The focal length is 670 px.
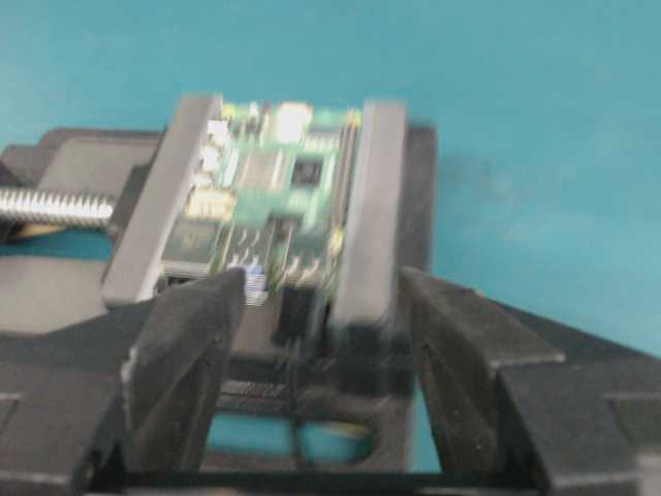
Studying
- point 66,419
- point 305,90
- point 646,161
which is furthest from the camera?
point 305,90

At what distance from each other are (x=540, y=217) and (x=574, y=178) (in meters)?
0.03

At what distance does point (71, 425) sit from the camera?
0.07m

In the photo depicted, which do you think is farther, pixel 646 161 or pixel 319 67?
pixel 319 67

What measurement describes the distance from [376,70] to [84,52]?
18.2 cm

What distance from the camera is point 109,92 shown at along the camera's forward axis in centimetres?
38.4

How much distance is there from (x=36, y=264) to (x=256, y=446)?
0.361ft

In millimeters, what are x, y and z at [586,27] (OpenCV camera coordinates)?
(157, -139, 406)

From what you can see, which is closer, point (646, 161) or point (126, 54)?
point (646, 161)

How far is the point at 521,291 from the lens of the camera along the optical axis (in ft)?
0.91

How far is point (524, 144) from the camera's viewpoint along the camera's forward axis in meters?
0.34

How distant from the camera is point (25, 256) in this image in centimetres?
26.1

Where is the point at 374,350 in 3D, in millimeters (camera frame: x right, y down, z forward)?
(15, 30, 214)

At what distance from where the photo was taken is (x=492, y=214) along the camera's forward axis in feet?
1.00

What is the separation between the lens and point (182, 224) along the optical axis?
0.699 feet

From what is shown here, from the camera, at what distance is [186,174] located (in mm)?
244

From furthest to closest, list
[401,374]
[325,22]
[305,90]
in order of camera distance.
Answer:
[325,22] → [305,90] → [401,374]

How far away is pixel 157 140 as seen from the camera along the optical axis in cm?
32.4

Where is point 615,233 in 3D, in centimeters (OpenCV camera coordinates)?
(12.7, -1.0, 29.5)

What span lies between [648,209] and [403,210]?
0.13 metres

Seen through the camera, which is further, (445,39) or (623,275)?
(445,39)

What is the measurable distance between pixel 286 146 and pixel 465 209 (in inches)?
3.88
